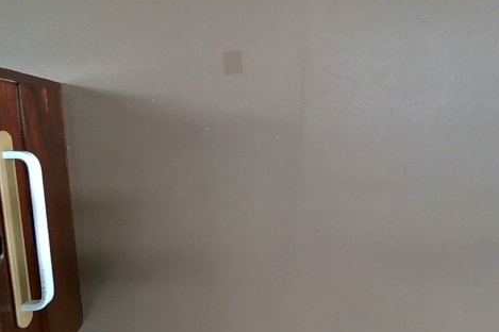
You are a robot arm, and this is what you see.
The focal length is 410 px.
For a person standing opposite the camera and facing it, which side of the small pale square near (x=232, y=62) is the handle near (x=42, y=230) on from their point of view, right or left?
right

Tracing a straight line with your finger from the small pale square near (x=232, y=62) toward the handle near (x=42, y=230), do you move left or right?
left

